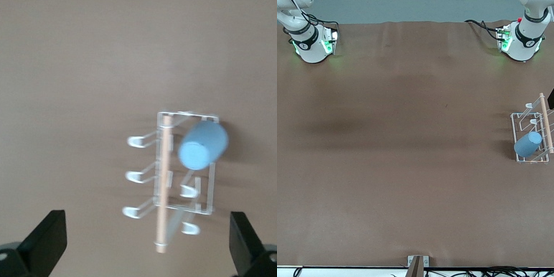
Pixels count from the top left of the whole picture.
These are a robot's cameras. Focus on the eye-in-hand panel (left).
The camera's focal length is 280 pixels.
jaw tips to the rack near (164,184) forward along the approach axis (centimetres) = 32
